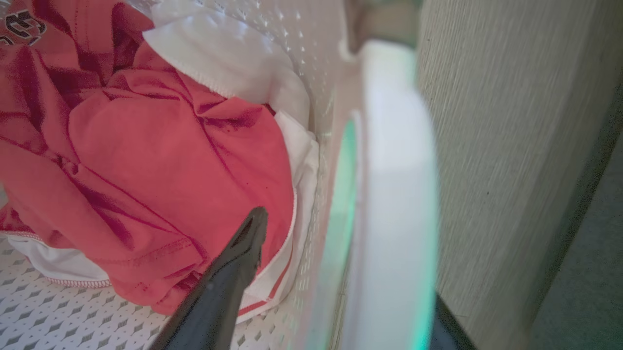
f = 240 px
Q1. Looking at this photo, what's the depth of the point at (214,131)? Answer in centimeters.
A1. approximately 15.2 cm

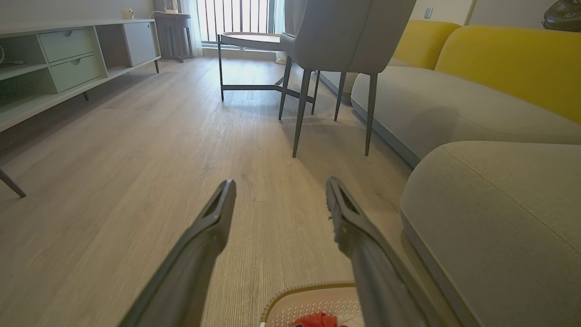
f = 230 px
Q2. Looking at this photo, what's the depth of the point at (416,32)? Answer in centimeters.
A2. approximately 185.9 cm

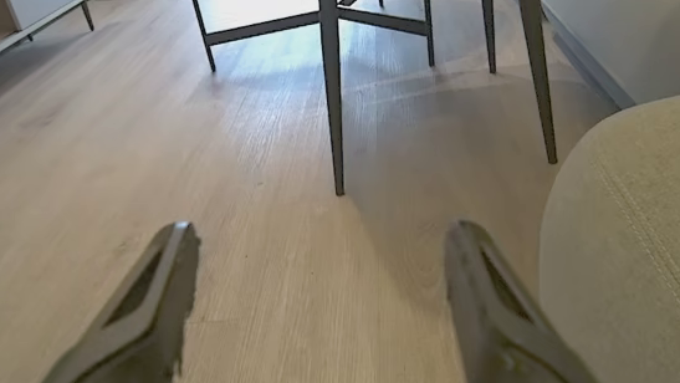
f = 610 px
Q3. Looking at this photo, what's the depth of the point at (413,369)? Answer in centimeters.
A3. approximately 76.7 cm

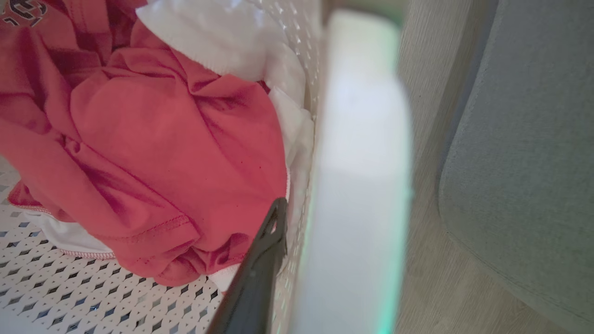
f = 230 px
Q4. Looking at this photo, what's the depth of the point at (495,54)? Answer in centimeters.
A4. approximately 24.2 cm

